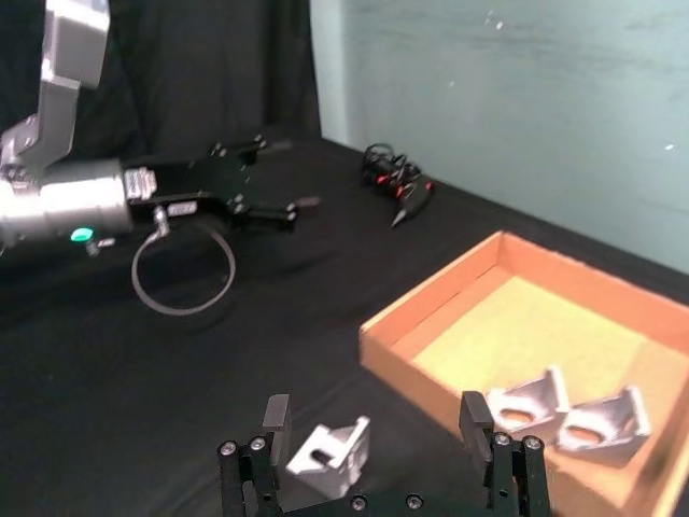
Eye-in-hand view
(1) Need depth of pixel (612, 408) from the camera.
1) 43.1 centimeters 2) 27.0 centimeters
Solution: 2
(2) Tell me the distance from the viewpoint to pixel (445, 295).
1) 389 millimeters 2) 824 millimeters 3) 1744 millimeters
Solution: 1
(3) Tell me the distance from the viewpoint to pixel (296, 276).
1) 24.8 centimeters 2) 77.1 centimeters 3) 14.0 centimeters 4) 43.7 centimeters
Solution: 4
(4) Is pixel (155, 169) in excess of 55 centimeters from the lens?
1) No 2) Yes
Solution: 1
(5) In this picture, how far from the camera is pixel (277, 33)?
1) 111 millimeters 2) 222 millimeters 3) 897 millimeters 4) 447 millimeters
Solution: 3
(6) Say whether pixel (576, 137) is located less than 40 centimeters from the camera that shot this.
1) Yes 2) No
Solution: 2
